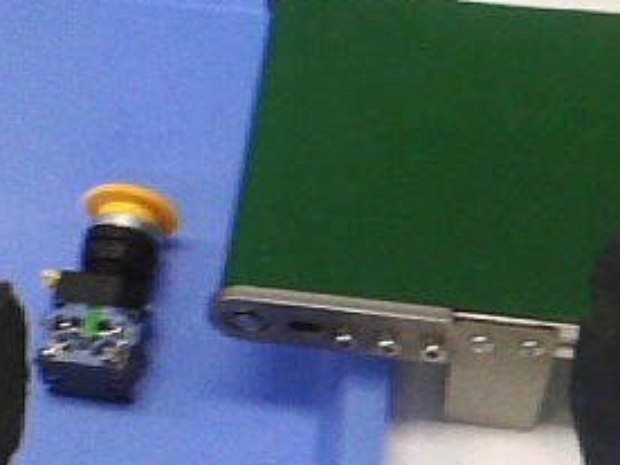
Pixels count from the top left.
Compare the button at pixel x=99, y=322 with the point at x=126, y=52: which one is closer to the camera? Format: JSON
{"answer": "button at pixel x=99, y=322"}
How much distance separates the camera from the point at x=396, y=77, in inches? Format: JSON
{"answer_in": 16.7}
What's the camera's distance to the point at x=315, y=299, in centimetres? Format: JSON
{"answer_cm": 36.3}
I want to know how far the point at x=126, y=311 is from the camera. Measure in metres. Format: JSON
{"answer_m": 0.406}
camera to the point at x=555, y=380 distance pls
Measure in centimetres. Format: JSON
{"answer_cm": 42.0}
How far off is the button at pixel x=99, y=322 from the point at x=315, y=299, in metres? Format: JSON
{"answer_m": 0.088}
